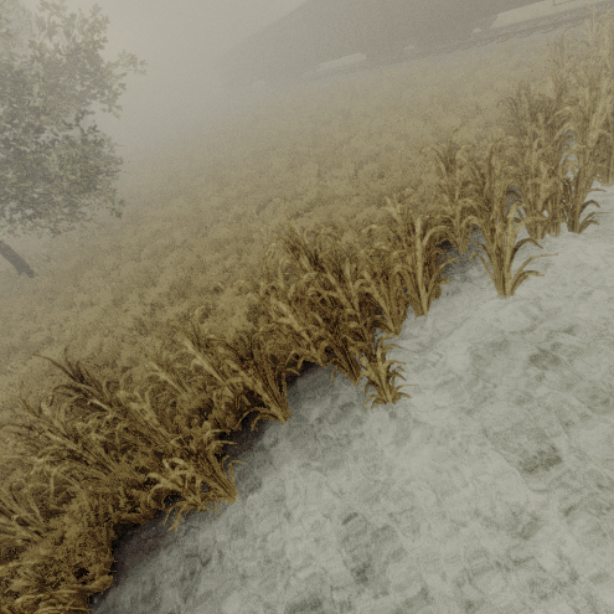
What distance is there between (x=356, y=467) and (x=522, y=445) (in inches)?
71.2

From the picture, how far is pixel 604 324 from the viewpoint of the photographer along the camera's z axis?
4755 mm

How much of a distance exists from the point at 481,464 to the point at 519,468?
35 cm

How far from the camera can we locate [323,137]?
14.6 m

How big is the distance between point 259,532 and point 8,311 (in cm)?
1217

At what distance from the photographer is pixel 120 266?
40.5 feet

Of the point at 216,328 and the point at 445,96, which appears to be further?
the point at 445,96

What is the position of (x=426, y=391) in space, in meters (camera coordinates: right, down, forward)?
(1.52, 1.05, 5.02)

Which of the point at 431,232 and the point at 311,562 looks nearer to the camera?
the point at 311,562

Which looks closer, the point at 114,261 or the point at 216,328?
the point at 216,328

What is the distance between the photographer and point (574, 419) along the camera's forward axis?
4.12m

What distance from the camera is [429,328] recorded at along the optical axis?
227 inches

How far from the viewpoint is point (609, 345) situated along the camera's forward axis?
178 inches

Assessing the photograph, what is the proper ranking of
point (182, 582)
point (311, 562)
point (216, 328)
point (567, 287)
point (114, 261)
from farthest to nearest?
point (114, 261) → point (216, 328) → point (567, 287) → point (182, 582) → point (311, 562)

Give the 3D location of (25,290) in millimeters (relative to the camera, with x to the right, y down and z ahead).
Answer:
(-9702, -640, 14408)

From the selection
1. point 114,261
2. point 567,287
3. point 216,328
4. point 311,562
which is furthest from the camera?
point 114,261

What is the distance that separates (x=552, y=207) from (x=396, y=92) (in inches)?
532

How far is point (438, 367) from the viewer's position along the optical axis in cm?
521

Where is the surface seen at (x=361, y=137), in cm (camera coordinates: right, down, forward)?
(196, -605, 1351)

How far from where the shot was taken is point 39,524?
540 centimetres

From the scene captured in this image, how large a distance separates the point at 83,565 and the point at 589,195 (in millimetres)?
9047

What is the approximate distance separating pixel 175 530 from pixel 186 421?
136cm

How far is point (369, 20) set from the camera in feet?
67.6
